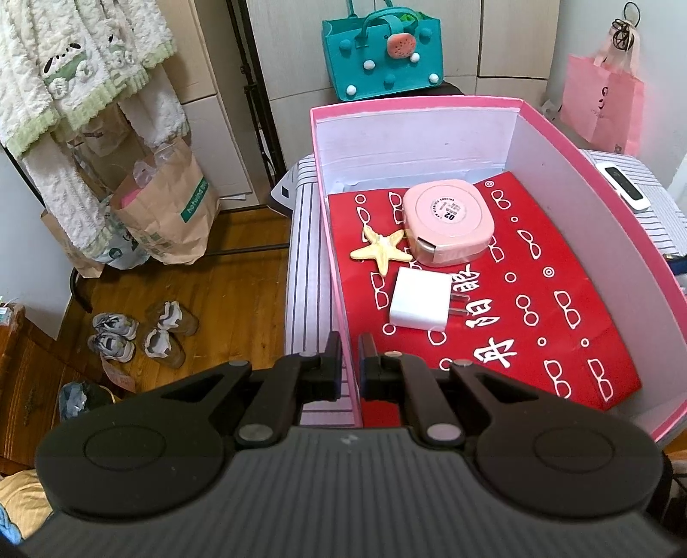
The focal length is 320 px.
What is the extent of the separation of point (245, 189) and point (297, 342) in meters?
1.117

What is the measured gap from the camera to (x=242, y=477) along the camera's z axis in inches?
1.72

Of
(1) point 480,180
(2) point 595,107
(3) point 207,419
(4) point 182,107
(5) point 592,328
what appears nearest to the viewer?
(3) point 207,419

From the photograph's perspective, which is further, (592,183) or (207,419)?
(592,183)

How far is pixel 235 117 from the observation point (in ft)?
3.370

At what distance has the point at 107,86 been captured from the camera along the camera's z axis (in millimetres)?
485

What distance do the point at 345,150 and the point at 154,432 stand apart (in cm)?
26.9

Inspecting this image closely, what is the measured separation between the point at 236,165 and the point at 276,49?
0.507 metres

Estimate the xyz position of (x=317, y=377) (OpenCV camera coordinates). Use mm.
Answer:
(-10, 35, 96)

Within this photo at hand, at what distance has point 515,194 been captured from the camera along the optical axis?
28.1 centimetres

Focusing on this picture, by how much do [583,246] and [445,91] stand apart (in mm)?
743

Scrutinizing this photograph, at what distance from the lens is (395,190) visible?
0.298m

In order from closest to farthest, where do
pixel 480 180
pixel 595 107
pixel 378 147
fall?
pixel 378 147
pixel 480 180
pixel 595 107

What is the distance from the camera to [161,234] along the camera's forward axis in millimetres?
830

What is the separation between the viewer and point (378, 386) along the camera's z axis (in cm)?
9.6

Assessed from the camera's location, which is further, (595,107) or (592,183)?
(595,107)

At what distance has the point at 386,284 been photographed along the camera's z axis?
0.248 metres

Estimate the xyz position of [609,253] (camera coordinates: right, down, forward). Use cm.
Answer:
(19.4, -0.9, 17.9)

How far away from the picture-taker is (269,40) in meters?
0.712

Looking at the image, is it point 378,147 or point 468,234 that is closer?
point 468,234

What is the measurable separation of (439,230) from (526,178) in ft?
0.413

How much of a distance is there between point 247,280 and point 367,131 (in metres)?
0.928

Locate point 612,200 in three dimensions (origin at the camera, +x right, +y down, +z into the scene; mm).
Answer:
(190, -47, 167)
